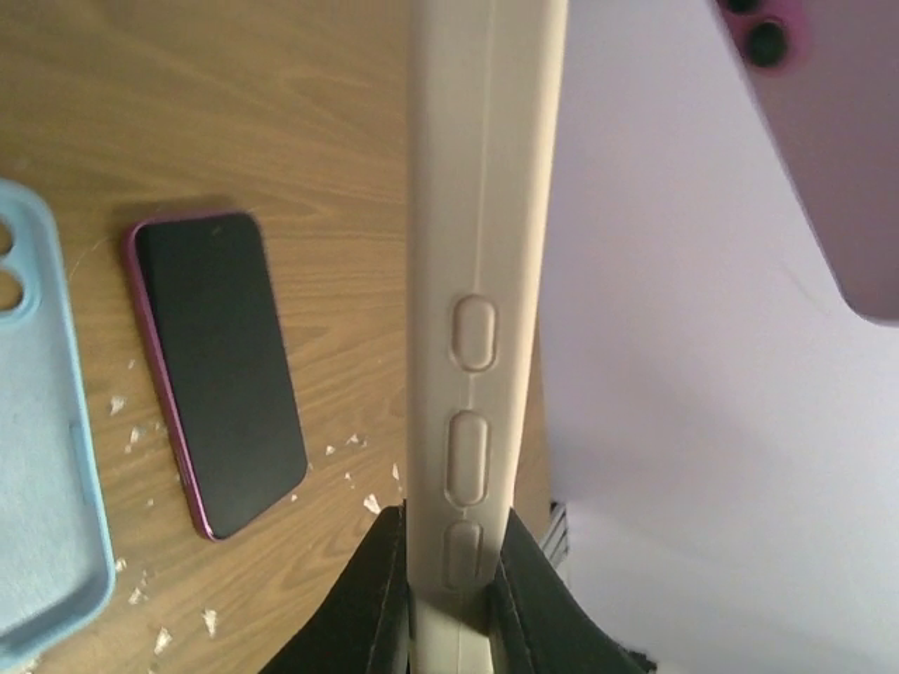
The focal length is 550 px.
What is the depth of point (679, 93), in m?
0.68
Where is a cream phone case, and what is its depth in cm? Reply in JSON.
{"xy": [485, 66], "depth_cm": 4.1}
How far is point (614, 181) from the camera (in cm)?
72.2
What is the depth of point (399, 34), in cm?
41.7
